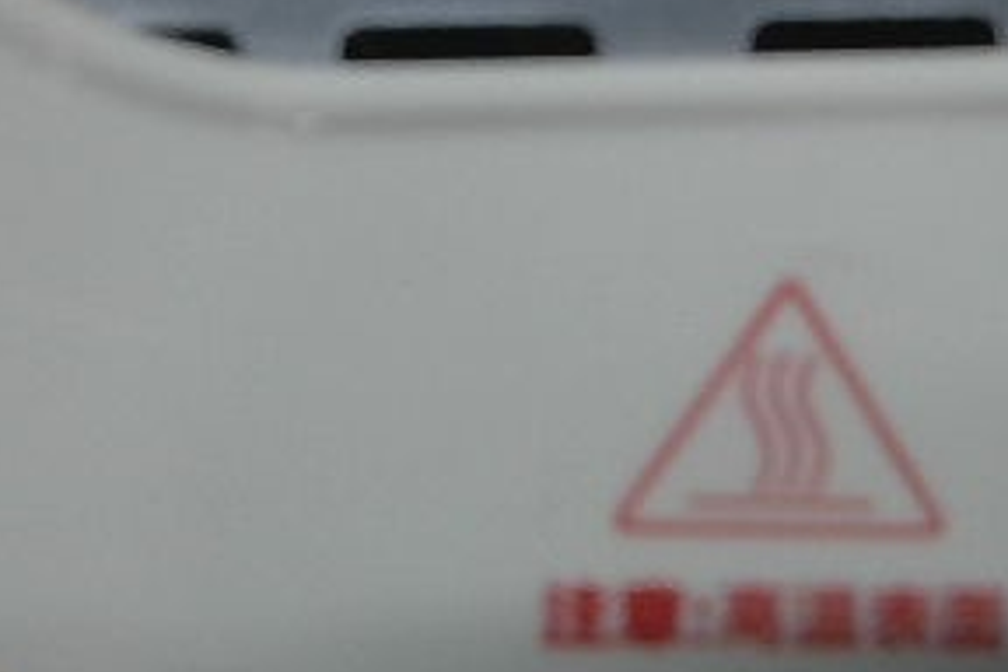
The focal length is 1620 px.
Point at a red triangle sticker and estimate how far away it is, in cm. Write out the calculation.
Pixel: (778, 421)
Edges: (780, 285), (780, 540)
Size in the image = 540 - 285 = 255 px
Physical size ≈ 1.4 cm
Distance from the camera = focal length × physical size / size in the image = 1620 × 1.4 / 255 = 8.9 cm
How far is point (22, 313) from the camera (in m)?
0.09
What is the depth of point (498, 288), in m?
0.09
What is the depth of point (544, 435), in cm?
8.7
